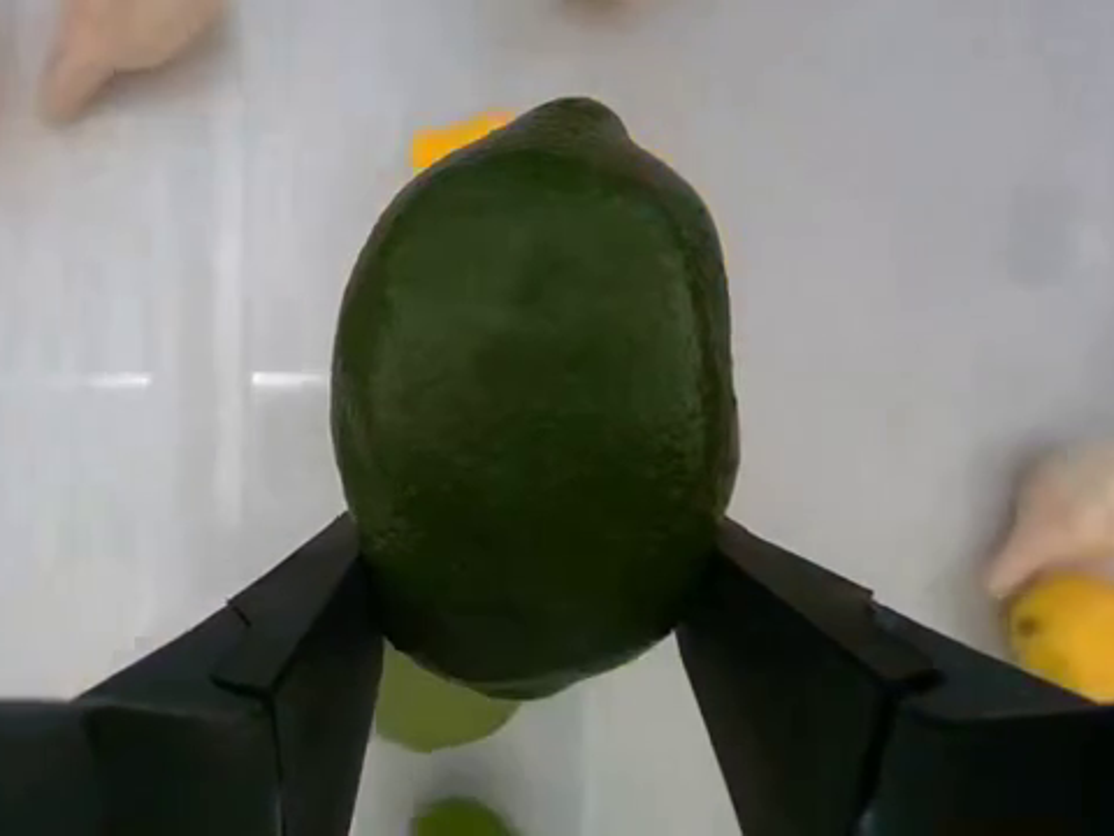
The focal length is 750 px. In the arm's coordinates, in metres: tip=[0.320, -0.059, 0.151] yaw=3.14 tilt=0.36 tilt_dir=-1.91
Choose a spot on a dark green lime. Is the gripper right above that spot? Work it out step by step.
Dark green lime: at (534, 398)
Spot straight below the gripper: (525, 556)
Gap right in the picture ≈ -0.005 m
Gap up in the picture ≈ 0.022 m
Picture right, in the arm's axes = (cos(yaw), sin(yaw)) = (cos(3.14), sin(3.14)) = (-1.000, 0.002)
Picture up, in the arm's axes = (-sin(yaw), cos(yaw)) = (-0.002, -1.000)
Move = gap right * picture right + gap up * picture up = -0.005 * (-1.000, 0.002) + 0.022 * (-0.002, -1.000) = (0.005, -0.022) m
Target = tip + move = (0.320, -0.059) + (0.005, -0.022) = (0.325, -0.081) m
Length of the move = sqrt(0.005^2 + (-0.022)^2) = 0.023 m
Lined up (within 0.02 m)? 0.023 >= 0.02, so no
